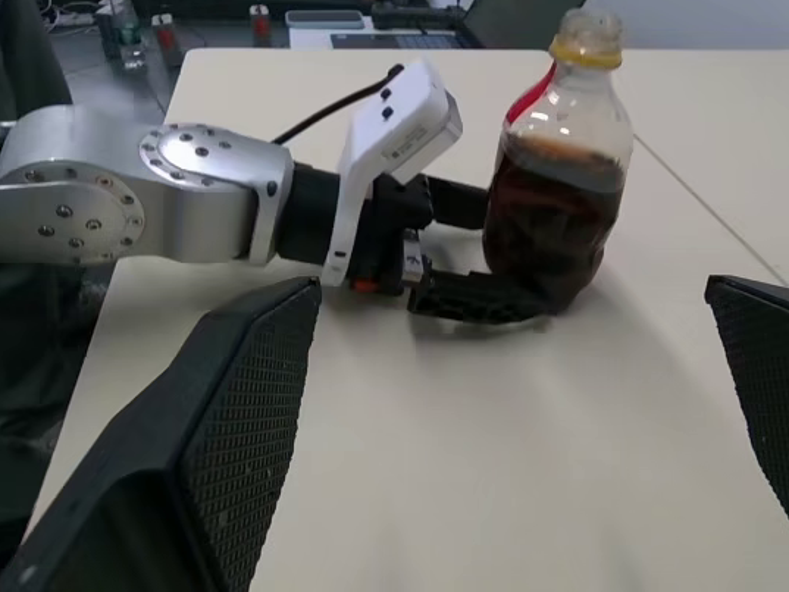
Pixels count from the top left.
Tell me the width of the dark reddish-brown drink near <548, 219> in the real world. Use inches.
Best guess: 2.5 in.
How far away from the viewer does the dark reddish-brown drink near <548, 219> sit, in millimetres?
The dark reddish-brown drink near <548, 219> sits about 284 mm away.
